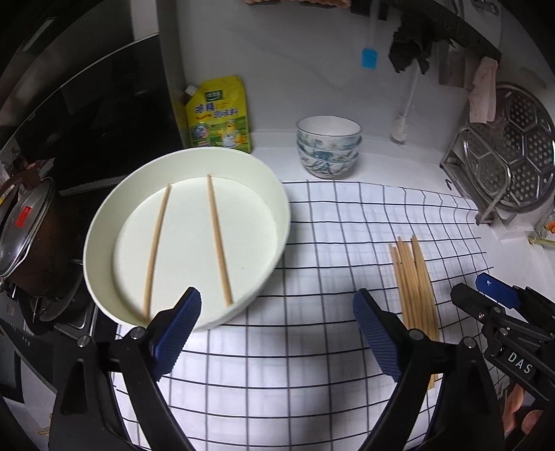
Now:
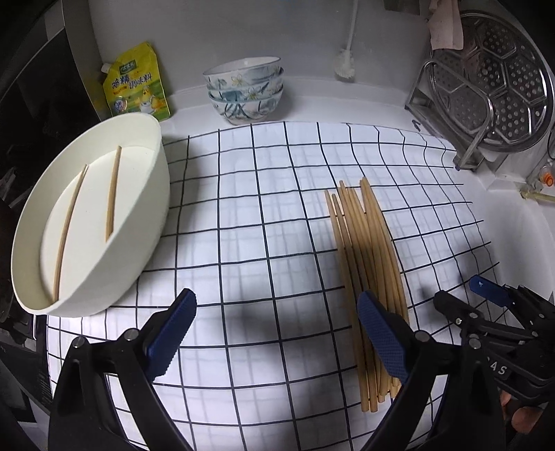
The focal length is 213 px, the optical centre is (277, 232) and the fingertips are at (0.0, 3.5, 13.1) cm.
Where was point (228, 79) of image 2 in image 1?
[325, 142]
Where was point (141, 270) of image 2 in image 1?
[256, 296]
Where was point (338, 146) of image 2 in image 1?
[396, 207]
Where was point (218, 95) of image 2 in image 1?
[310, 151]
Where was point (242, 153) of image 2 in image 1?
[328, 205]
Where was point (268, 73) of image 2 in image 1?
[354, 142]
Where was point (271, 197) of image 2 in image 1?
[353, 245]
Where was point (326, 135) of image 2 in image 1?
[388, 197]
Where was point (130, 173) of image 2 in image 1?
[233, 207]
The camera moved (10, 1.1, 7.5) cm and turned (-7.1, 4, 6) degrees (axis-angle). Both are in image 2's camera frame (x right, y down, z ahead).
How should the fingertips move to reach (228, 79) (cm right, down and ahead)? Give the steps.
Match in image 1: (325, 142)
Lens distortion: too large to triangulate
Estimated depth ≈ 21.7 cm
Right of the camera ≈ -6.3 cm
Down from the camera ≈ -19.7 cm
From the fingertips = (right, down, depth) − fingertips = (-6.3, -19.7, 21.7) − (0.0, 3.5, 13.1) = (-6.3, -23.2, 8.6) cm
If I closed now, would that point be between the fingertips? no
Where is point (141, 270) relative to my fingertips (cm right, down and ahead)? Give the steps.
Match in image 1: (256, 296)
Lens distortion: too large to triangulate
Estimated depth ≈ 18.1 cm
Right of the camera ≈ -13.7 cm
Down from the camera ≈ 3.8 cm
From the fingertips = (right, down, depth) − fingertips = (-13.7, 3.8, 18.1) − (0.0, 3.5, 13.1) = (-13.7, 0.3, 5.0) cm
If I closed now, would that point be between the fingertips? no
